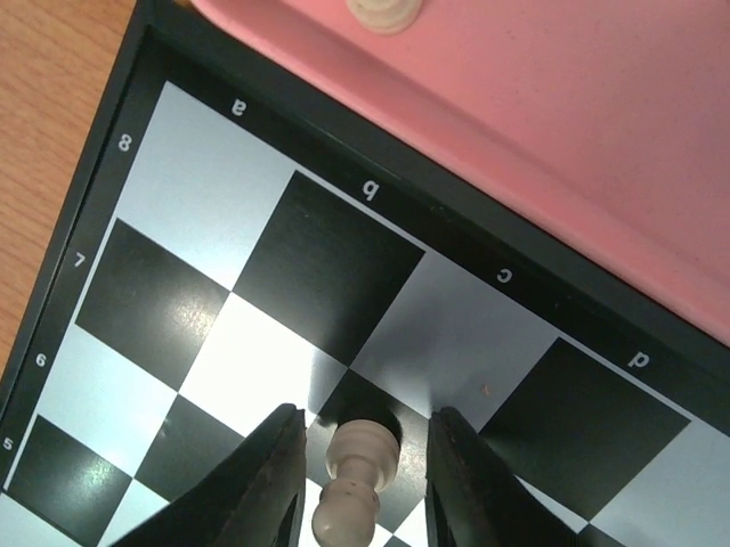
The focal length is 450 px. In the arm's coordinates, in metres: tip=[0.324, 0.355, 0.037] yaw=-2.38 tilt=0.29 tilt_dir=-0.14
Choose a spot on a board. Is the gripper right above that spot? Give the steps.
Board: pixel (172, 286)
Going straight down, the gripper lands at: (370, 431)
Offset right in the image ~ -0.048 m
Offset up in the image ~ 0.028 m
Image right, in the arm's axes = (cos(yaw), sin(yaw)) = (cos(-2.38), sin(-2.38)) = (-0.724, -0.690)
Image up, in the arm's axes = (-sin(yaw), cos(yaw)) = (0.690, -0.724)
Move = offset right * image right + offset up * image up = -0.048 * (-0.724, -0.690) + 0.028 * (0.690, -0.724) = (0.054, 0.013) m
Target = tip + move = (0.324, 0.355) + (0.054, 0.013) = (0.378, 0.368) m
Distance to move = sqrt(0.054**2 + 0.013**2) = 0.056 m
Lined up (within 0.02 m)? 0.056 >= 0.02, so no
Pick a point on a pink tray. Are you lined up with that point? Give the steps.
Pink tray: pixel (548, 137)
Going straight down, the gripper lands at: (370, 431)
Offset right in the image ~ 0.035 m
Offset up in the image ~ 0.061 m
Image right, in the arm's axes = (cos(yaw), sin(yaw)) = (cos(-2.38), sin(-2.38)) = (-0.724, -0.690)
Image up, in the arm's axes = (-sin(yaw), cos(yaw)) = (0.690, -0.724)
Move = offset right * image right + offset up * image up = 0.035 * (-0.724, -0.690) + 0.061 * (0.690, -0.724) = (0.017, -0.068) m
Target = tip + move = (0.324, 0.355) + (0.017, -0.068) = (0.341, 0.287) m
Distance to move = sqrt(0.017**2 + (-0.068)**2) = 0.070 m
Lined up (within 0.02 m)? 0.070 >= 0.02, so no
